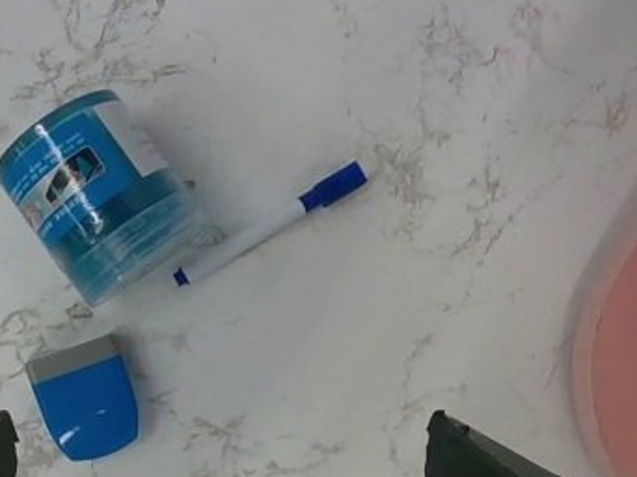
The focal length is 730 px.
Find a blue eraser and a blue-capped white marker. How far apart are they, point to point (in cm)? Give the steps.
Blue eraser: at (84, 390), depth ~ 33.0 cm
Blue-capped white marker: at (349, 179), depth ~ 35.1 cm
Gap across the image ~ 15.9 cm
Depth gap = 35.1 - 33.0 = 2.1 cm
Total distance = sqrt(gap across the image**2 + depth gap**2) = sqrt(15.9**2 + 2.1**2) = 16.0 cm
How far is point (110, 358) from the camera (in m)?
0.332
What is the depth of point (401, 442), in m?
0.368
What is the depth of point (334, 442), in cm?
36.5
